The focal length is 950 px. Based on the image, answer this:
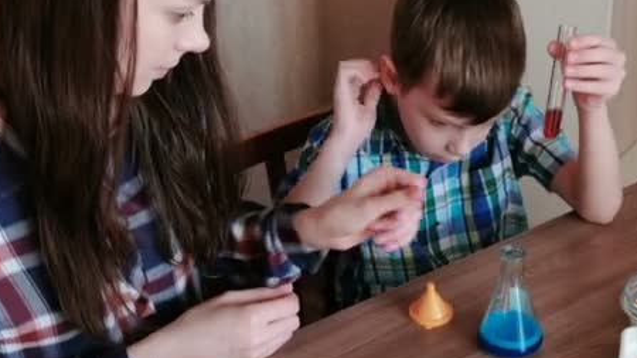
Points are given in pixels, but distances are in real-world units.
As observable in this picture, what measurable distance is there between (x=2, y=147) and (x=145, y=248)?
22 centimetres

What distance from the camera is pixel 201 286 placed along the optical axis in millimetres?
1190

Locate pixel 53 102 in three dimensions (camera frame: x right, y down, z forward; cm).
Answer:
(-25, -7, 91)

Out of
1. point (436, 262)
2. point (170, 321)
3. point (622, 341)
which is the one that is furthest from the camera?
point (436, 262)

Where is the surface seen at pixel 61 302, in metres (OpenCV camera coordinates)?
(-0.27, 0.13, 1.01)

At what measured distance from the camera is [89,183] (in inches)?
38.4

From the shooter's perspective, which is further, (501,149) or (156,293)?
(501,149)

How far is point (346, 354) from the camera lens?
3.26ft

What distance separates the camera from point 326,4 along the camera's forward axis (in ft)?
7.62

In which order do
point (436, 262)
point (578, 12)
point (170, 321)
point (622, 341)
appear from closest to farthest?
point (622, 341)
point (170, 321)
point (436, 262)
point (578, 12)

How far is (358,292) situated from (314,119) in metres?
0.26

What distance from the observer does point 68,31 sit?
87cm

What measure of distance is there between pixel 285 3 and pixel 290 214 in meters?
1.22

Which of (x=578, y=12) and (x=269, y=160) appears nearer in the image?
(x=269, y=160)

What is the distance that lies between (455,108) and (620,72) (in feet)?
0.69

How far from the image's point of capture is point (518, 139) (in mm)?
1375

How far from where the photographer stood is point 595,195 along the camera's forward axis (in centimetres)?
119

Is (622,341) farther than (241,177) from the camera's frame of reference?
No

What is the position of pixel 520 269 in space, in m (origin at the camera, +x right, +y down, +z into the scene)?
(0.21, 0.10, 1.00)

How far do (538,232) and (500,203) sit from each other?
0.61 ft

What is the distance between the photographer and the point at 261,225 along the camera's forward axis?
1171 millimetres

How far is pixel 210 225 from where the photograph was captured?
1153 millimetres

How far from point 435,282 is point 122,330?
14.3 inches
